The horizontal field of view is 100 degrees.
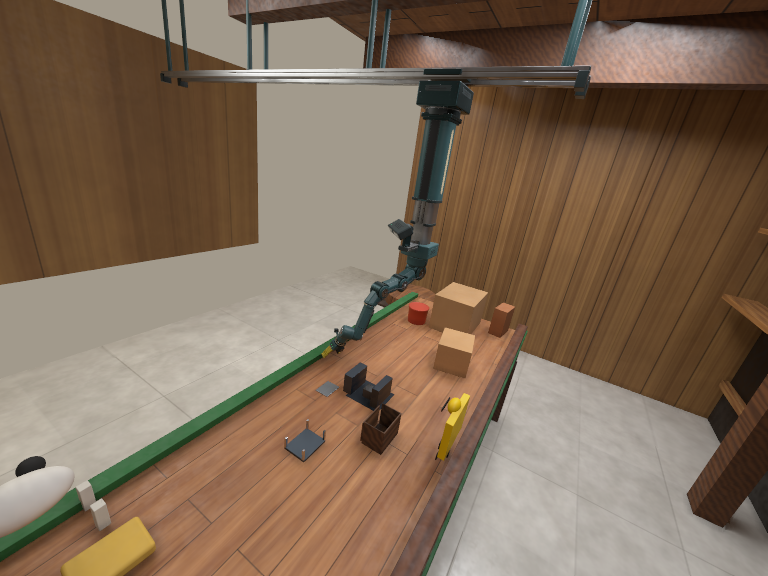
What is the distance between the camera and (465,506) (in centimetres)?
209.1

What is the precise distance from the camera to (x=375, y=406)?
63.22 inches

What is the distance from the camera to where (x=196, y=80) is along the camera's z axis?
2.725 meters

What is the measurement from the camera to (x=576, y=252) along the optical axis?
351.3 cm

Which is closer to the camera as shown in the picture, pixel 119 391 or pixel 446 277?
pixel 119 391

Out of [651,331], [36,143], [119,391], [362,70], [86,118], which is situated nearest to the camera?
[362,70]

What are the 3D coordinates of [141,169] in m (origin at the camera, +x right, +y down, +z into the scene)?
(-3.626, -1.772, 4.824)

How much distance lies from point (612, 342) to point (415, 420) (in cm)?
308.0

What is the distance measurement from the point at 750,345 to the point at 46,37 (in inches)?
315.83

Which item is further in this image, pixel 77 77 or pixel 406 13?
pixel 77 77

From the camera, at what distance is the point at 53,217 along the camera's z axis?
416.6 cm

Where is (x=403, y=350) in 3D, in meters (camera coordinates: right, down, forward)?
(0.130, 0.417, 2.151)

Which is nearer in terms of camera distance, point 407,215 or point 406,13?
point 406,13

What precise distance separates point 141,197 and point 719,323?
7336 millimetres

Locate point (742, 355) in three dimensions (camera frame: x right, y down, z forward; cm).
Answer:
(336.4, 63.3, 302.7)

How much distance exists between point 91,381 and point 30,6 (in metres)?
4.194

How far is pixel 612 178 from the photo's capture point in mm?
3196

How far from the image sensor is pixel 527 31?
266.8cm

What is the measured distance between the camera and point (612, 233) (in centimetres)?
330.7

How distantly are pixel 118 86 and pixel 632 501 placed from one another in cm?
709.2

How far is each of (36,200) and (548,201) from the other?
611.8 centimetres

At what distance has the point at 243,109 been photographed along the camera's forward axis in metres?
5.881

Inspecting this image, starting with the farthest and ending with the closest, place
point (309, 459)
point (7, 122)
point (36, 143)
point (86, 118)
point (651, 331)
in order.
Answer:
point (86, 118) > point (36, 143) > point (7, 122) > point (651, 331) > point (309, 459)
